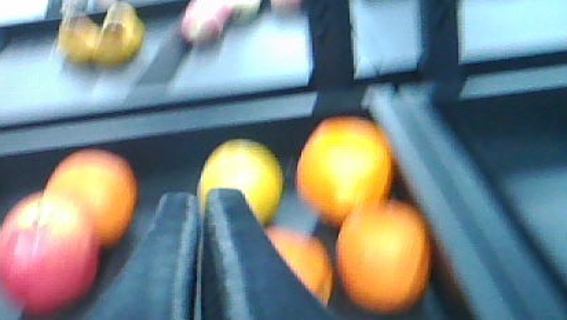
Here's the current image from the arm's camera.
Q1. To bring the lemon toward the orange at (383, 247), should the gripper drag it rightward in the image?
[1] yes [2] no
A1. 1

Q2. If the lemon is nudged a bit to the right in the camera view, does the horizontal gap between it and the orange at (383, 247) shrink?
[1] yes [2] no
A2. 1

Q3. From which side should air be blown at the apple to move it away from the photo's middle, right or left?
[1] left [2] right
A3. 2

Q4. Would the NumPy slice img[:, :img.shape[1] // 2] include the apple?
[1] no [2] yes
A4. 2

